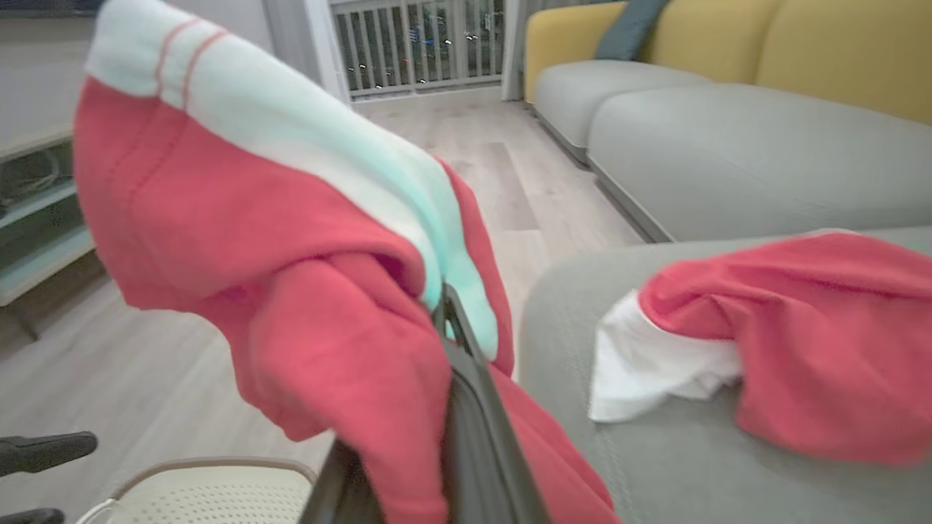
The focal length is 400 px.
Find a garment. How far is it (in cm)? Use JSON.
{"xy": [807, 312], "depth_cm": 24.8}
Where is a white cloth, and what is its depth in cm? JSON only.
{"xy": [653, 365], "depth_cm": 31.2}
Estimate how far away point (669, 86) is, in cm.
155.6
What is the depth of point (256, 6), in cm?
318.1
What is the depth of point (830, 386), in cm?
22.7
